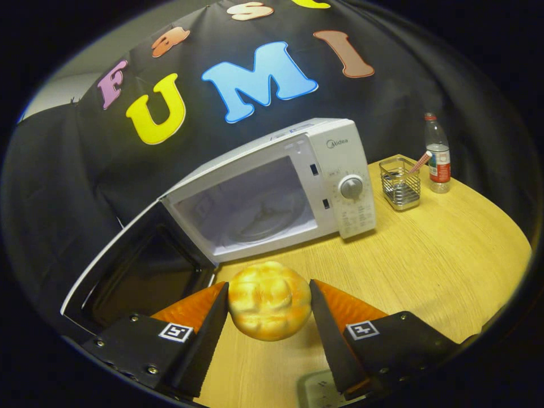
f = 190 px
### Which is nearest the camera out of pixel (410, 188) and pixel (314, 89)? Reply in plain English.
Pixel (410, 188) is nearer the lens.

### Depth estimate for the bread roll near (268, 300), please. Use m. No need to be exact. Reply in plain English.
Roughly 0.11m from the viewpoint.

### Find the distance between the table near (412, 266) and the camera. Use m. No need to be exact. Reply in plain English.
The table near (412, 266) sits about 0.22m away.

### What's the camera's distance to the open microwave near (265, 190)? Use m. No need to be exact. Reply in plain English.
It's about 0.55m away.

### Which has more distance from the camera: pixel (145, 178) or pixel (392, 97)? Reply in plain English.
Pixel (145, 178) is further.

### Need to know the nearer one: pixel (358, 323) or pixel (372, 232). Reply in plain English.
Pixel (358, 323) is in front.

### From the camera, how far is pixel (305, 222)? Use m. No need to be exact. Reply in plain English.
The camera is 0.37m from pixel (305, 222).

